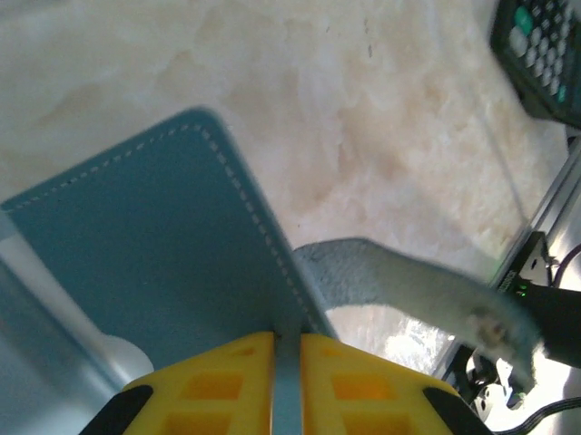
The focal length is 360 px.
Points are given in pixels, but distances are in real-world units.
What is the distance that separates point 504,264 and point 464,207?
0.317 ft

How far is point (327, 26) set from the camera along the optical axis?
7.05 inches

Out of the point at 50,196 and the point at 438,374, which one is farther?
the point at 438,374

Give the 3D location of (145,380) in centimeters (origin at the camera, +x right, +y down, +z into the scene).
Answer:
(-2.6, 3.0, 6.7)

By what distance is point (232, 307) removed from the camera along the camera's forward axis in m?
0.09

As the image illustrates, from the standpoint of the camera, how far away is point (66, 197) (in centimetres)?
9.4

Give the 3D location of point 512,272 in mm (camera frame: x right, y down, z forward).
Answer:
(212, 48, 329)

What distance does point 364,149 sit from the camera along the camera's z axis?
19.9 centimetres

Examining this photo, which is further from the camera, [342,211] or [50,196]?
[342,211]

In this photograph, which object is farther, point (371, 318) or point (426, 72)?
point (426, 72)

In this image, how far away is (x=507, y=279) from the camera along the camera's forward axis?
0.32 m

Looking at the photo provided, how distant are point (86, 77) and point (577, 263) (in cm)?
57.7

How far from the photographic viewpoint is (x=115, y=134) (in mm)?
120

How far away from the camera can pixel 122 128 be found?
12.2 centimetres

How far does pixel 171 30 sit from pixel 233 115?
0.125 ft

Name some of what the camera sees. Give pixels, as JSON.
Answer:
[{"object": "teal card holder", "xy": [154, 263]}]

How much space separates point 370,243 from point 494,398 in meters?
0.22

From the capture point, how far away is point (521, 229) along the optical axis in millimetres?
347
